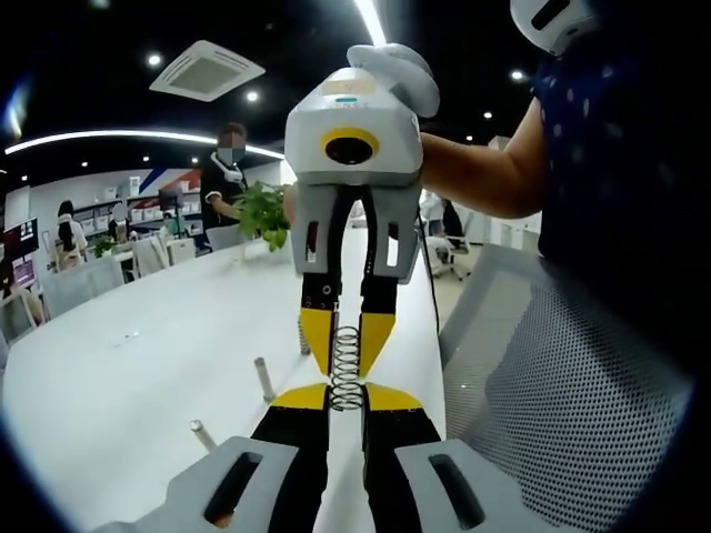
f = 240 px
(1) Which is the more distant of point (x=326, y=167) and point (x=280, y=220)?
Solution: point (x=280, y=220)
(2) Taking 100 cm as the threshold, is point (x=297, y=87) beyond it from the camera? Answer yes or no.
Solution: yes
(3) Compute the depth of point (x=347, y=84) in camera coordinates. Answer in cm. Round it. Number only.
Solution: 9
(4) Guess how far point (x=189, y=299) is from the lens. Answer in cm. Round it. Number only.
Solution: 53
